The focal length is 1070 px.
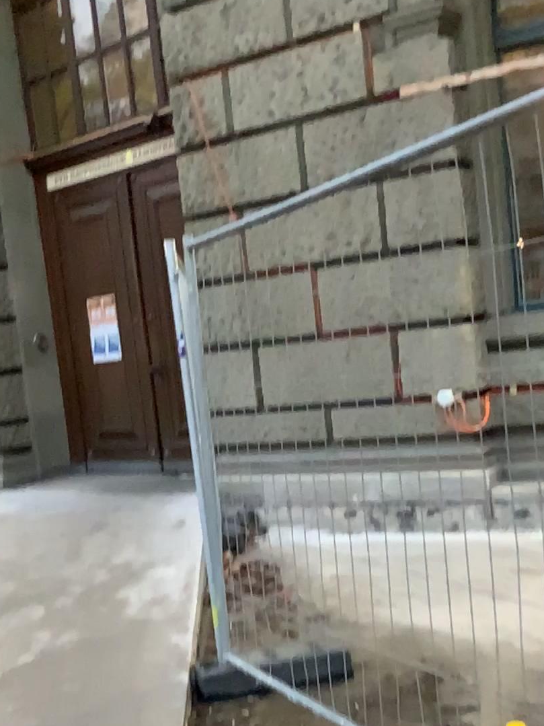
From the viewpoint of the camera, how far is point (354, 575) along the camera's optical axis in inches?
139

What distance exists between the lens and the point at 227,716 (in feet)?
14.1

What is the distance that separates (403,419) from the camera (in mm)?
3162

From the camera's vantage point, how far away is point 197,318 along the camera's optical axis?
173 inches

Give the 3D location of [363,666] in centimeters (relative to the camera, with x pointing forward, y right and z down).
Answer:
(352, 31, 101)

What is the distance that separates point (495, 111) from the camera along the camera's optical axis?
262cm

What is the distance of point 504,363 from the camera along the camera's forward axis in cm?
270

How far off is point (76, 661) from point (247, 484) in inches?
52.8

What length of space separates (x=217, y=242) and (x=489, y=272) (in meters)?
1.66

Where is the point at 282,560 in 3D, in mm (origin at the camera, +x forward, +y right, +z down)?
(3956, 42, 734)

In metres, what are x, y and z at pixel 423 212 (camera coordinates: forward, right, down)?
(2.99, 0.41, -0.41)

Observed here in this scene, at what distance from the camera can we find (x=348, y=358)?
135 inches

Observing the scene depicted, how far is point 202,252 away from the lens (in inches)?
168

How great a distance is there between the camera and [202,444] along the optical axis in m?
4.54
